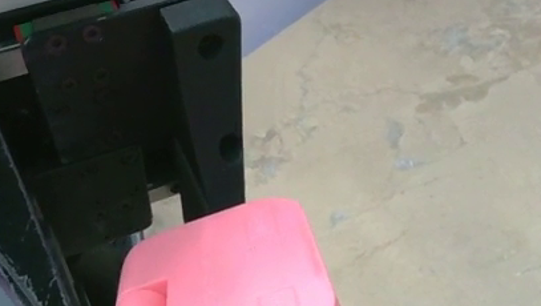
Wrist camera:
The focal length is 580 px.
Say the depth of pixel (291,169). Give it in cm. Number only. 54.6
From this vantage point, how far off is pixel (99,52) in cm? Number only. 16.4
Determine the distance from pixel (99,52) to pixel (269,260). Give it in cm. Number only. 7.9
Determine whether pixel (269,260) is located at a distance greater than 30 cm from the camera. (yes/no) No.
